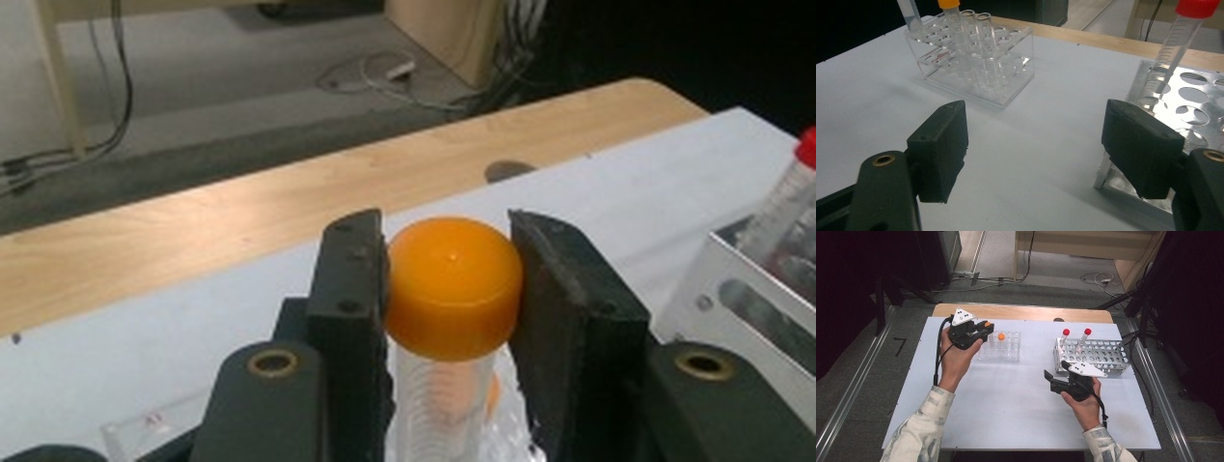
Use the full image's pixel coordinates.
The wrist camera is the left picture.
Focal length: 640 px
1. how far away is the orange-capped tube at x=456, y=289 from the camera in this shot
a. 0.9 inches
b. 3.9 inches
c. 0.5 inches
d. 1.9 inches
b
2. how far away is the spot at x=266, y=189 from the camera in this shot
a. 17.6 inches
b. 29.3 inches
a
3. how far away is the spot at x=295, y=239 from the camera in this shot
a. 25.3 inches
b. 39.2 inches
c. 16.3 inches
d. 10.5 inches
c
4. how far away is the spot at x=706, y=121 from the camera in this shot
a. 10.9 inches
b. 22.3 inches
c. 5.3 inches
b
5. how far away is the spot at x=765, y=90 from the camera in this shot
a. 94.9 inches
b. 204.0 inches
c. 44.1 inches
c
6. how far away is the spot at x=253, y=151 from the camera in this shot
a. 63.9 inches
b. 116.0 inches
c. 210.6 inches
a
